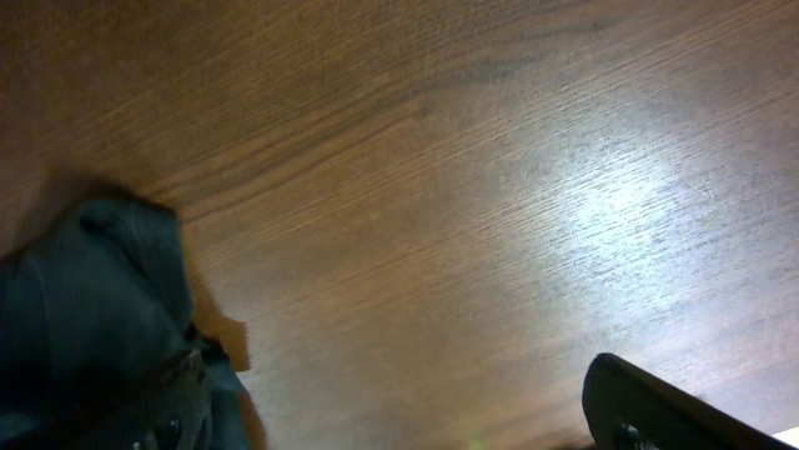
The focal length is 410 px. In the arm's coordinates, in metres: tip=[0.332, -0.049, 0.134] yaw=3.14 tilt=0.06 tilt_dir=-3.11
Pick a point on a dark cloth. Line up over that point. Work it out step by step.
Dark cloth: pixel (95, 300)
Where the gripper would land: (380, 179)
Offset right in the picture ≈ -0.177 m
Offset up in the picture ≈ -0.074 m
Picture right, in the arm's axes = (cos(yaw), sin(yaw)) = (cos(3.14), sin(3.14)) = (-1.000, 0.002)
Picture up, in the arm's axes = (-sin(yaw), cos(yaw)) = (-0.002, -1.000)
Move = offset right × picture right + offset up × picture up = -0.177 × (-1.000, 0.002) + (-0.074) × (-0.002, -1.000) = (0.177, 0.074) m
Goal = tip + move = (0.332, -0.049) + (0.177, 0.074) = (0.509, 0.025) m
Length of the move = √(0.177² + 0.074²) = 0.192 m
Already lined up (within 0.02 m)? 0.192 ≥ 0.02, so no
